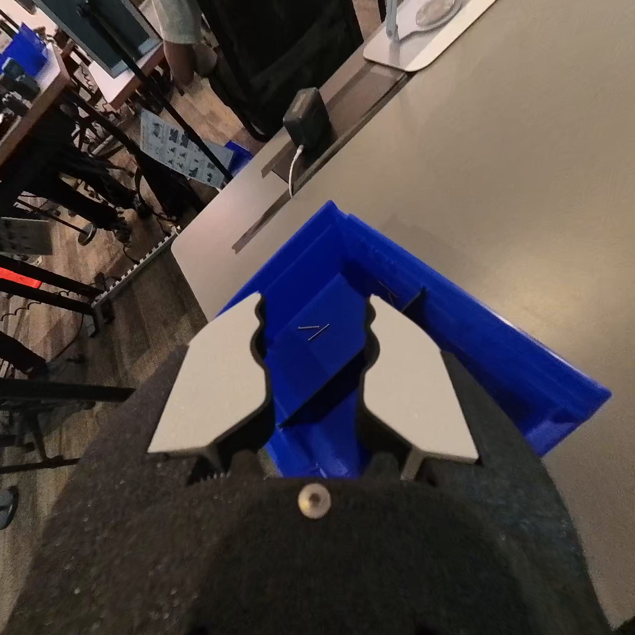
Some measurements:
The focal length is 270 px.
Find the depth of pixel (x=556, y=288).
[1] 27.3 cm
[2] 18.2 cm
1
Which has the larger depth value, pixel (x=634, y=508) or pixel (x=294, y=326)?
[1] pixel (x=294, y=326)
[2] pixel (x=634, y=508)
1
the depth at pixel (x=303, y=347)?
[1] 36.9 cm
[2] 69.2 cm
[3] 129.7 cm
1
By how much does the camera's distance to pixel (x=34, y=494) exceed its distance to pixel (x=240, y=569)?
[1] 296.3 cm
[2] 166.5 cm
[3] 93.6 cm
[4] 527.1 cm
2
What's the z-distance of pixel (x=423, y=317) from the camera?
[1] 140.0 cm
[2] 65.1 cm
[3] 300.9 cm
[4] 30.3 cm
4
